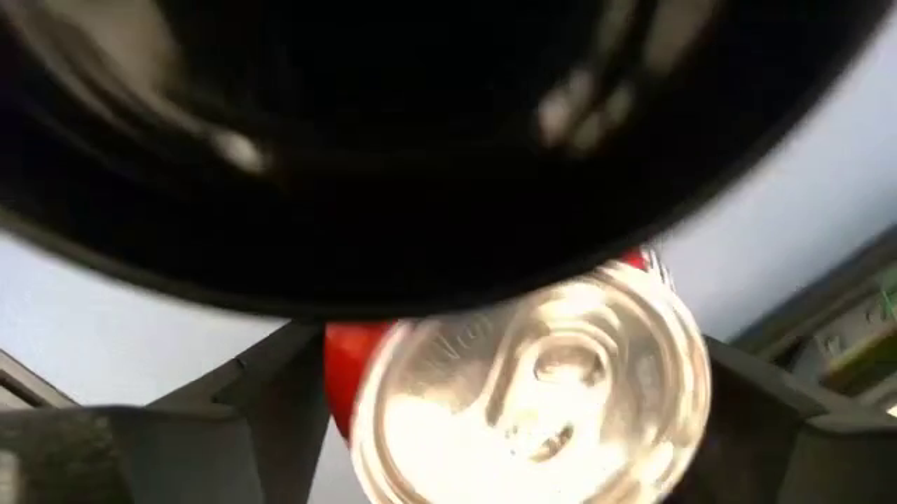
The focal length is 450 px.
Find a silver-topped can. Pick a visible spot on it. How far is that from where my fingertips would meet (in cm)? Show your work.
Where the fingertips would meet: at (497, 331), depth ≈ 10.9 cm
Silver-topped can: at (526, 392), depth ≈ 8.0 cm
Forward = object depth - fingertip depth = 8.0 - 10.9 = -2.9 cm
Right of the fingertips ≈ 0.2 cm
Down from the fingertips ≈ 0.6 cm
Total distance = sqrt(forward^2 + right^2 + down^2) = sqrt((-2.9)^2 + 0.2^2 + 0.6^2) = 3.0 cm
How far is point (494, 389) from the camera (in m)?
0.080
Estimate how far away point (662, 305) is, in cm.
7.4
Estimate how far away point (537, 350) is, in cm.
7.9
